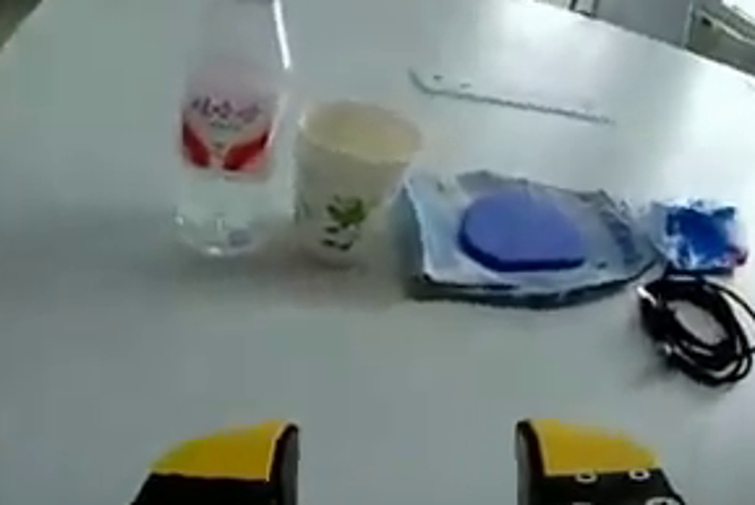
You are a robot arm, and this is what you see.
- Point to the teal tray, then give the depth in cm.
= Teal tray not found
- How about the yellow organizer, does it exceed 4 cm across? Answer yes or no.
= No yellow organizer in this image
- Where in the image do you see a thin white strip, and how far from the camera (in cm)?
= (x=513, y=92), 67.0 cm
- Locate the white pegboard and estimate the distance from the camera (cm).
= Not in frame
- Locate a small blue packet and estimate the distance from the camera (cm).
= (x=696, y=236), 48.3 cm
